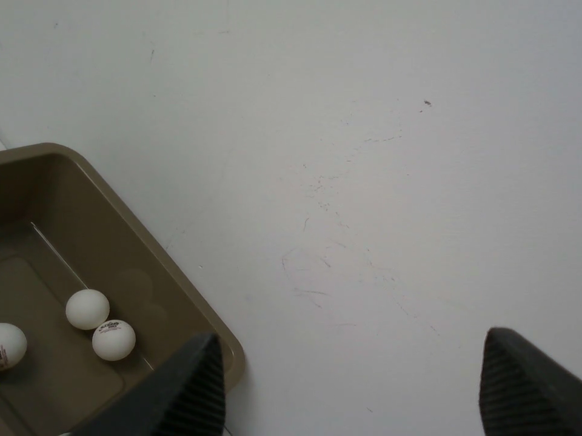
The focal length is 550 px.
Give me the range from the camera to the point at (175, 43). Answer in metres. The point at (175, 43) sits about 0.508 metres away.
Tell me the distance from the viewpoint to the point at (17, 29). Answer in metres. I'd say 0.596 metres.
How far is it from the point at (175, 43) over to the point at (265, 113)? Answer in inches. Estimated: 4.2 inches.
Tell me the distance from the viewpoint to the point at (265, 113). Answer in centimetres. I'd estimate 48.5 centimetres.
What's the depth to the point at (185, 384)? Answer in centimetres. Close to 9.4 centimetres.
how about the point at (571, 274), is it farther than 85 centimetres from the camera no
